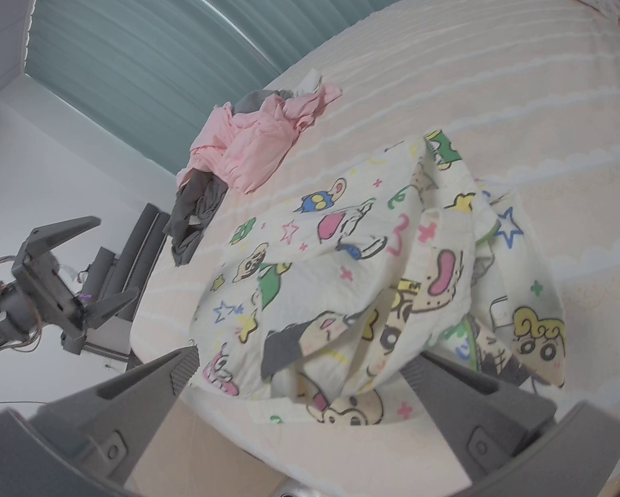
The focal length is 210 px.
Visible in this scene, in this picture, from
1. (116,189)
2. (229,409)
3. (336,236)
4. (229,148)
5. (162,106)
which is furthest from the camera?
(116,189)

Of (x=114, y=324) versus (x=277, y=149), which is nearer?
(x=277, y=149)

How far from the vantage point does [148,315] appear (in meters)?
0.476

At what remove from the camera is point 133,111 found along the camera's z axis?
1295mm

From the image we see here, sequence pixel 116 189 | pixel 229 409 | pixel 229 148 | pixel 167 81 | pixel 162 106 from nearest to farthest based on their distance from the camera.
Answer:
pixel 229 409 < pixel 229 148 < pixel 167 81 < pixel 162 106 < pixel 116 189

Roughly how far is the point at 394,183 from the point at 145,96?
7.245 feet

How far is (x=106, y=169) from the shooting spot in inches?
55.73

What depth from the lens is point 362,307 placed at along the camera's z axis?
8.0 cm

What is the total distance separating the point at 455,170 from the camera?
0.125 m

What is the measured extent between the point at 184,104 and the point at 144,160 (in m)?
0.934

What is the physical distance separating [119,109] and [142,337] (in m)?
2.206

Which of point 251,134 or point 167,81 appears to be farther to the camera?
point 167,81

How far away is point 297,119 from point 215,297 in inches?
13.54

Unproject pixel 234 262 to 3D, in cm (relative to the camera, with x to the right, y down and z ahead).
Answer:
(-8.8, 1.6, 23.0)

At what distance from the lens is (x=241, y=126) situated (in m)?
0.385

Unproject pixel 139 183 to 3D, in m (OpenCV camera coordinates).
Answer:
(-1.801, -0.698, 1.720)

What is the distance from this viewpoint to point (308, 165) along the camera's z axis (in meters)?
0.296

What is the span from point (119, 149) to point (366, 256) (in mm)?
2698

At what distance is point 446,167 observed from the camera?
130 mm

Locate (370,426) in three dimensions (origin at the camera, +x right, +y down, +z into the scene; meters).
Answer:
(0.041, 0.111, 0.105)

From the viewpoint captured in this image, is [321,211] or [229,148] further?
[229,148]

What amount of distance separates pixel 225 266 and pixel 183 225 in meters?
0.274

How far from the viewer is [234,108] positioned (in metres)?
0.413
